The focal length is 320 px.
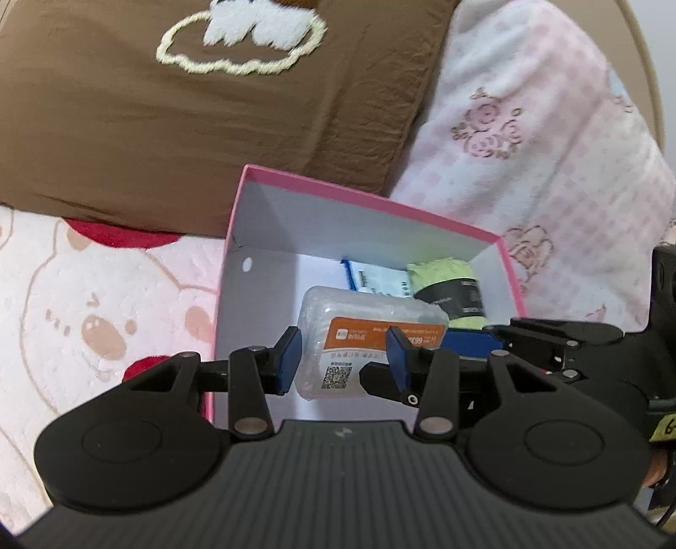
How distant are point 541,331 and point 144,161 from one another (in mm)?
334

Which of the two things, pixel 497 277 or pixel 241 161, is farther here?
pixel 497 277

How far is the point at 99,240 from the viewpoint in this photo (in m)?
0.245

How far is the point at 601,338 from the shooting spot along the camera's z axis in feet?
0.425

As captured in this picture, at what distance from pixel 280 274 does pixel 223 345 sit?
0.095 meters

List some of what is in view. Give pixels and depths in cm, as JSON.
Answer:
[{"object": "orange label", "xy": [371, 344], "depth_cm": 14.5}]

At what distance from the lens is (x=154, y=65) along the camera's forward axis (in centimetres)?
20.4

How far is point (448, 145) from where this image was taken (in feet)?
1.003

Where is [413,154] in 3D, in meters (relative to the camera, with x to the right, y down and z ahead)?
(0.080, -0.117, 0.330)

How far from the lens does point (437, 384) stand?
80 millimetres

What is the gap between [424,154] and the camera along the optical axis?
0.324m

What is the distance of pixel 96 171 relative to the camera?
221 millimetres

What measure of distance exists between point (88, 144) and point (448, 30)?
14.84 inches

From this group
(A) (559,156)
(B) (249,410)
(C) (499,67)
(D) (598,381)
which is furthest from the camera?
(A) (559,156)

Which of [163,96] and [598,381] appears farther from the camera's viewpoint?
[163,96]

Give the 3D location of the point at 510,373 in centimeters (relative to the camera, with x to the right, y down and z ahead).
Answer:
(5.1, 3.4, 8.1)

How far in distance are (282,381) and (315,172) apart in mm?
209

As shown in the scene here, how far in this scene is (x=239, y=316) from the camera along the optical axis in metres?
0.276
